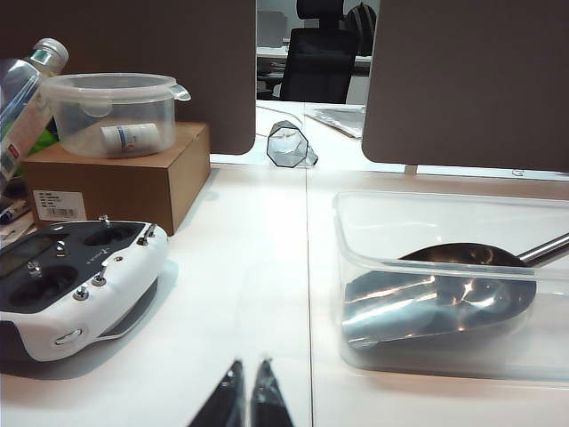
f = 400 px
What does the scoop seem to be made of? Shiny metal
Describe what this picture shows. A white desk holds a white and black remote controller, a brown box with a clear plastic container on top, and a clear bin with a scoop in it, with dark panels and an office chair behind and gripper tips at the bottom edge.
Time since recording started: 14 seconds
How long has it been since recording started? It has been 14 seconds since recording started.
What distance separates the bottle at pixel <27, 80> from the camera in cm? 48.5 cm
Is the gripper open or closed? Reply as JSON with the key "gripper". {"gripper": "closed"}
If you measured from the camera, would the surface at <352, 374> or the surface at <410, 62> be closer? the surface at <352, 374>
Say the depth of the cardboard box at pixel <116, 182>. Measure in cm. 47.4 cm
